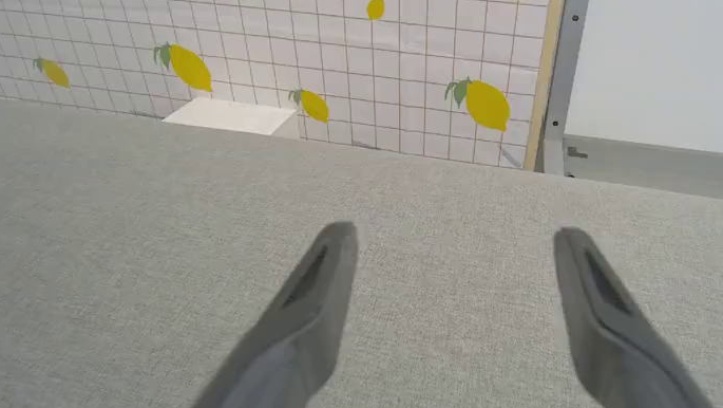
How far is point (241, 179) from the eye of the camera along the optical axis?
42.1 cm

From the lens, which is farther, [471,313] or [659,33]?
[659,33]

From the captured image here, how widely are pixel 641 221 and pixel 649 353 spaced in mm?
331

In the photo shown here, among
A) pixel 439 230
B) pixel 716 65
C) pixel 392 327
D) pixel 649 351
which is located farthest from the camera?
pixel 716 65

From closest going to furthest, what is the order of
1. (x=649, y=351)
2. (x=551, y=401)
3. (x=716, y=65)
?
(x=649, y=351) → (x=551, y=401) → (x=716, y=65)

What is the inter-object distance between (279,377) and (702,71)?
110.1 cm

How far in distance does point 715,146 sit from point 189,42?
106.6cm

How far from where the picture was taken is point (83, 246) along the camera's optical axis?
14.00 inches

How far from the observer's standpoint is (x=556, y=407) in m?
0.24

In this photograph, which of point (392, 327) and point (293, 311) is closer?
point (293, 311)

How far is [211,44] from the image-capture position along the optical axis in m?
1.02

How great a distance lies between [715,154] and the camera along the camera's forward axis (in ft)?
3.25

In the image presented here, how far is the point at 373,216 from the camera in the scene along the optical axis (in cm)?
37.3

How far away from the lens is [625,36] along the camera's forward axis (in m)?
0.93

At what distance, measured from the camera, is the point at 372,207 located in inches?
15.10

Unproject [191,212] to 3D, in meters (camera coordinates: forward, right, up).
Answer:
(0.382, -0.117, -0.006)

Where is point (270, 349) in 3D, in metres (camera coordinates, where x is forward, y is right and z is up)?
(0.080, -0.013, -0.021)

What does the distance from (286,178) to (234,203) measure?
49 mm

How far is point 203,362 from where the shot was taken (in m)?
0.28

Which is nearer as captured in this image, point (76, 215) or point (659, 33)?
point (76, 215)

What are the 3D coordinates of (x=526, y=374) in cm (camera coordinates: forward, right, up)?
(25.4, 8.2, -8.5)

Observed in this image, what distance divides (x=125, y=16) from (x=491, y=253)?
976 millimetres

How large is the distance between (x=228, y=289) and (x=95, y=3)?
956 millimetres
